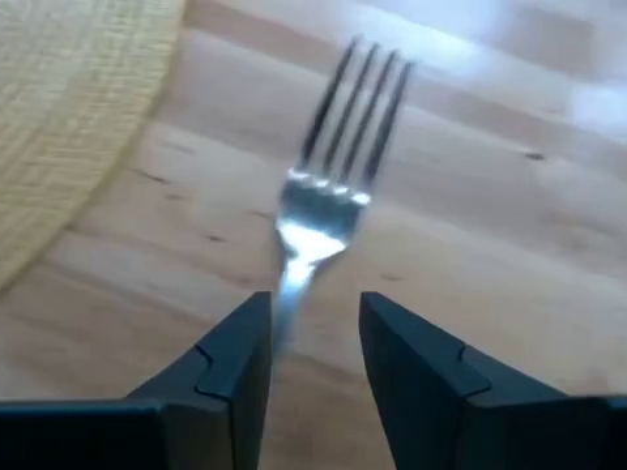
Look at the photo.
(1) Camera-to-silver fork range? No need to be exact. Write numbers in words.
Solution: Fourteen centimetres
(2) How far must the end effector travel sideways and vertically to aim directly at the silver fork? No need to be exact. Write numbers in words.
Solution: Right by one centimetre, up by two centimetres
